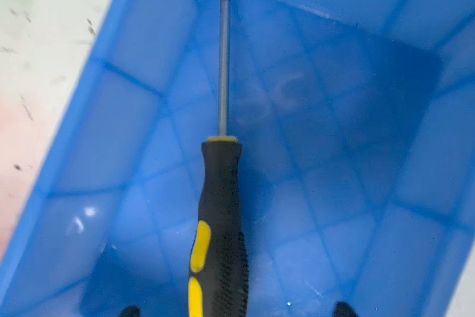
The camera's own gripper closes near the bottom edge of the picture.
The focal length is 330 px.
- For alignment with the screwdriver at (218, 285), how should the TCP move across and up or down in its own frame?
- Shift 0.004 metres left and 0.021 metres down.
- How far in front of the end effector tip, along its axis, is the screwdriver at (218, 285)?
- 0.027 metres in the pointing direction.
